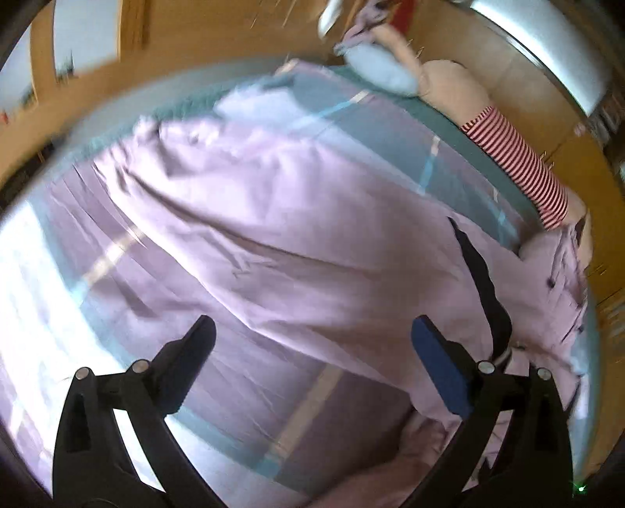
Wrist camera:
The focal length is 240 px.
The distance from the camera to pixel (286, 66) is forty-three centimetres.
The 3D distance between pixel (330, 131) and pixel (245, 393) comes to thirty-three centimetres.
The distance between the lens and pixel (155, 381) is six centimetres.
